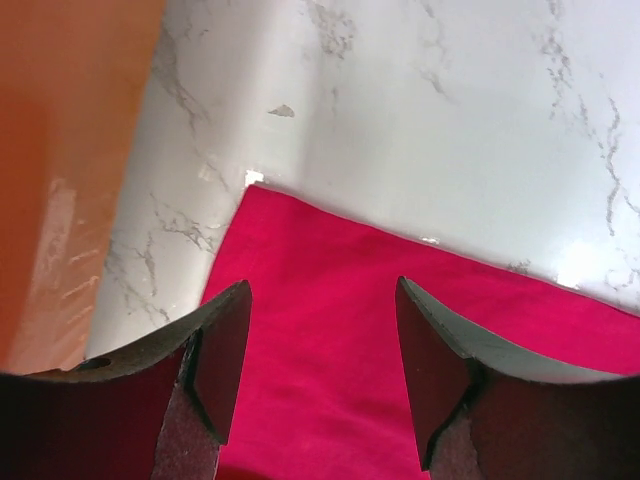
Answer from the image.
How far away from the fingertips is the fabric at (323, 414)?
Approximately 0.125 metres.
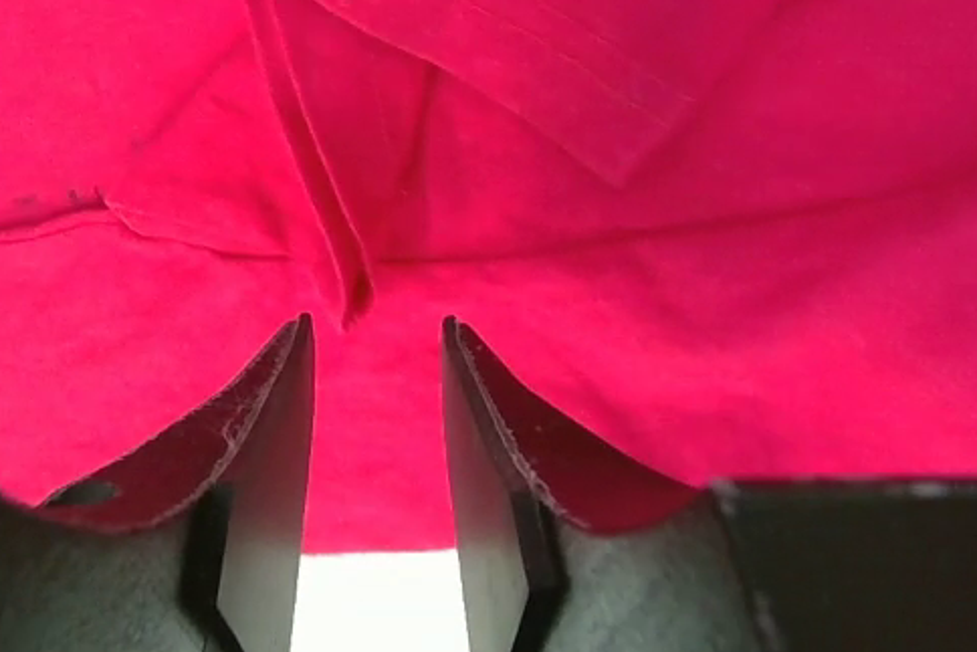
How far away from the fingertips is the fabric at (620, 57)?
Approximately 0.072 metres.
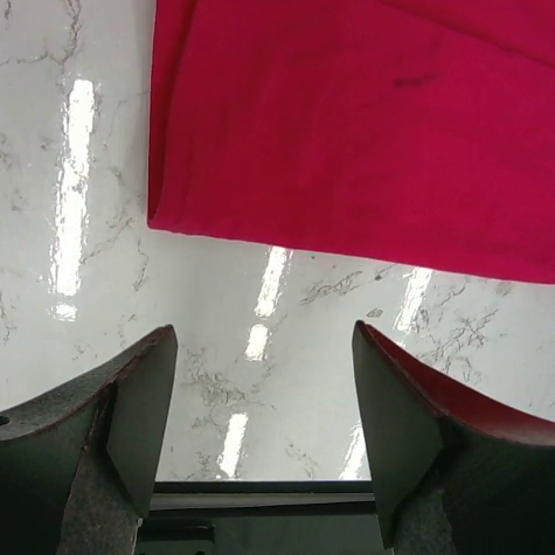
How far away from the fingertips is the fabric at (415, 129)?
Approximately 0.158 metres.
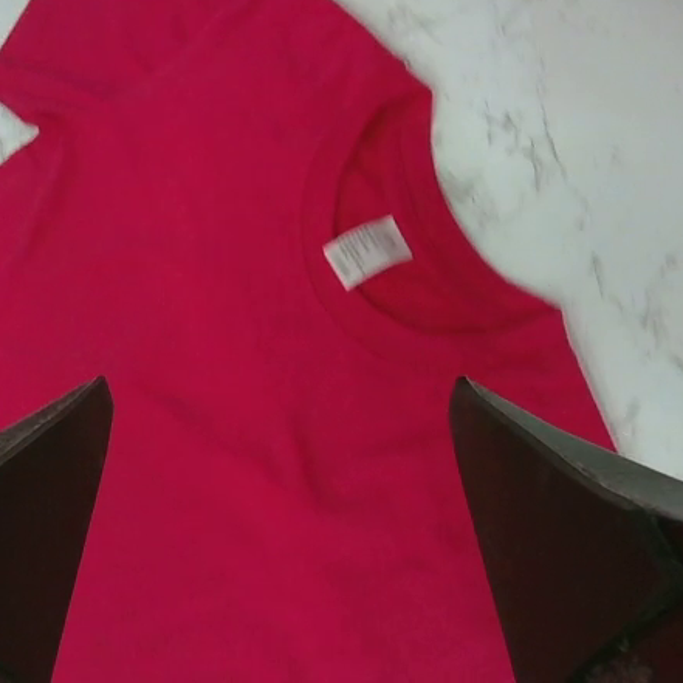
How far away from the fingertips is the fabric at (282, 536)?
Approximately 0.196 metres.
